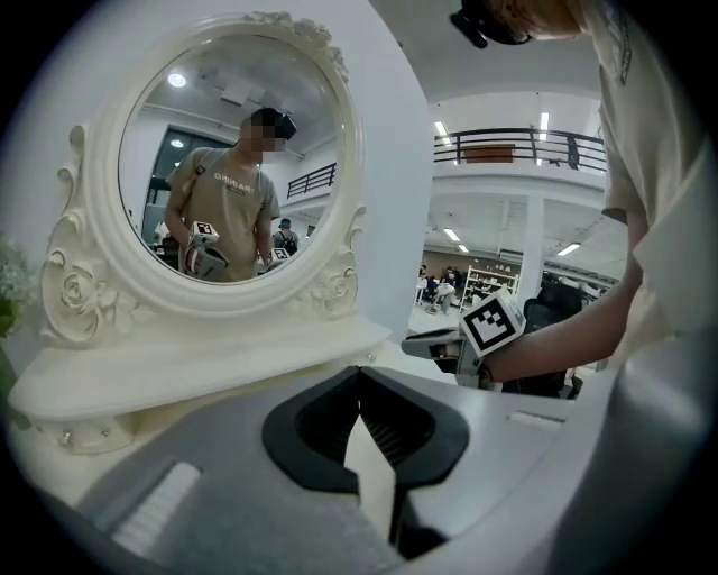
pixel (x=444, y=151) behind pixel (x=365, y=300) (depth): 2.053m
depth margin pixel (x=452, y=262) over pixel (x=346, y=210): 4.736m
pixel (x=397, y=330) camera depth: 0.882m
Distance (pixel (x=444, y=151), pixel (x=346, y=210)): 3.783m
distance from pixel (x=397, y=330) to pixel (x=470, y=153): 3.870m
